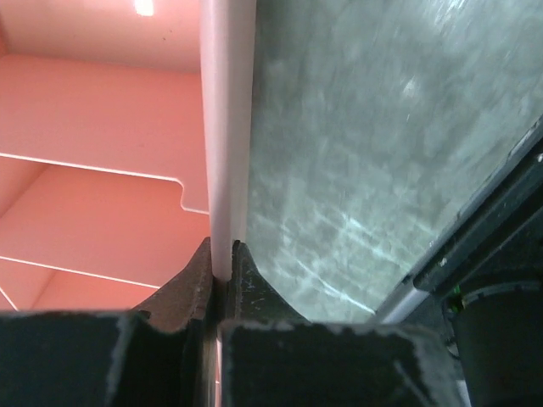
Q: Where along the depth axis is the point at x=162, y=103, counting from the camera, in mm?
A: 144 mm
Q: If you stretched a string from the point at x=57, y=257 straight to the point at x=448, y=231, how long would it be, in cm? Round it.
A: 19 cm
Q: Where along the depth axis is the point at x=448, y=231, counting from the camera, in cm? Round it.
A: 19 cm
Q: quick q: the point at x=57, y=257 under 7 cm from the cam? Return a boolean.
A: false
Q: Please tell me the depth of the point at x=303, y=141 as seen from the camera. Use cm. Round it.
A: 17 cm
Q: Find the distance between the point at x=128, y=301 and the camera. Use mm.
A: 212 mm
